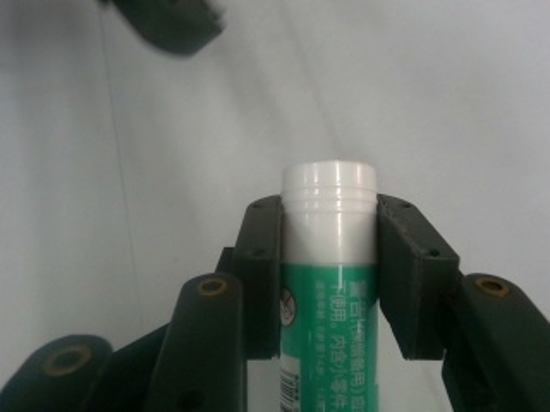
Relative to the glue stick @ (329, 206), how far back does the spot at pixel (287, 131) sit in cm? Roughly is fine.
9 centimeters

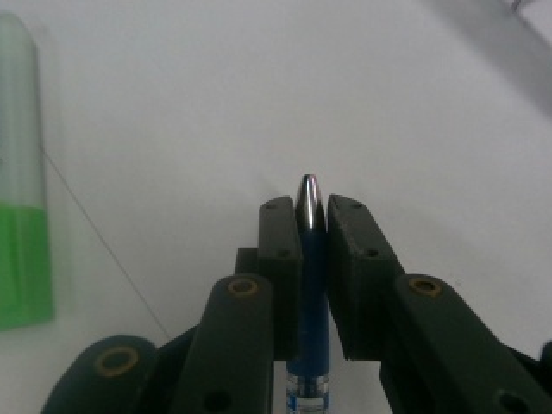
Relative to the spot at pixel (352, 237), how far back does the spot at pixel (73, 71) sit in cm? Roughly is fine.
7 centimeters

